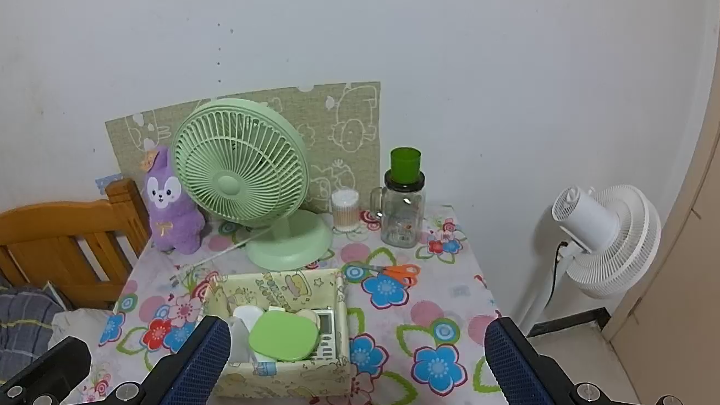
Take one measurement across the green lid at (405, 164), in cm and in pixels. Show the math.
Real span: about 6.4 cm
Opposite edges: (405, 147), (405, 184)
Span in the image = 184 - 147 = 37 px
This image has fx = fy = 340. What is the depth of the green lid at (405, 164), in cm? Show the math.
Depth = focal length * real span / span in the image = 340 * 6.4 / 37 = 58.8 cm
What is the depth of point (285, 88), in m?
0.590
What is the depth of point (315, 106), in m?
0.619
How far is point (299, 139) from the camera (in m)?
0.448
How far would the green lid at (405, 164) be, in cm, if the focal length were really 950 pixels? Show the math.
Depth = focal length * real span / span in the image = 950 * 6.4 / 37 = 164.3 cm
